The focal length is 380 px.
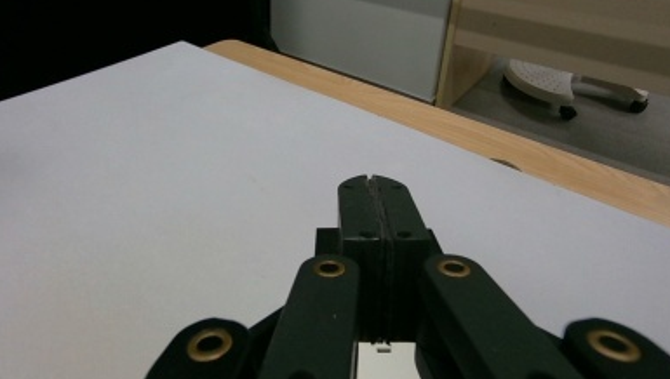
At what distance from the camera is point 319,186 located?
1.168ft

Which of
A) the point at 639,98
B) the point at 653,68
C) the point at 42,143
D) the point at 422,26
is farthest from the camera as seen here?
the point at 639,98

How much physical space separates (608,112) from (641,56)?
1.949ft

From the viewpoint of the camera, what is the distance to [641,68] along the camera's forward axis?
3.716 feet

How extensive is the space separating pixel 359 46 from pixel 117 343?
160.1 centimetres

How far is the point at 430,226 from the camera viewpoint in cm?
31.7

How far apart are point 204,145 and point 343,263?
36.9cm

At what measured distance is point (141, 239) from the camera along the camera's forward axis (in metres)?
0.308

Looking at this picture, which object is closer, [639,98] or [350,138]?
[350,138]

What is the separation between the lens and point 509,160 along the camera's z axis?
41.5cm

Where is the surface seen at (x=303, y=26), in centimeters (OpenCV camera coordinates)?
(-14.7, -76.8, 176.8)

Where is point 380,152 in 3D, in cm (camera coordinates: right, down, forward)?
(4.8, -3.9, 39.7)

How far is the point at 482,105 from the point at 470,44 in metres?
0.374

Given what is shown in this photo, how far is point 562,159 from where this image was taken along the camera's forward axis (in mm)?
417

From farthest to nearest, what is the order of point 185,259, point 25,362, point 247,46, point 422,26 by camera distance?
point 422,26, point 247,46, point 185,259, point 25,362

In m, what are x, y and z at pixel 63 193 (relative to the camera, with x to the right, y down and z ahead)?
(-0.252, 0.004, 0.351)

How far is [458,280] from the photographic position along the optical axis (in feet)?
0.220

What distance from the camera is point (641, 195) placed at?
14.57 inches

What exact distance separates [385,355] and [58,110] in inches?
19.35

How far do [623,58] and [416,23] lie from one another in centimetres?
69.1

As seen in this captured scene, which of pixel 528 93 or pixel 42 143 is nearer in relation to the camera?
pixel 42 143

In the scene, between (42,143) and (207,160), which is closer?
(207,160)

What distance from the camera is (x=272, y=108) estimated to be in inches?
18.41
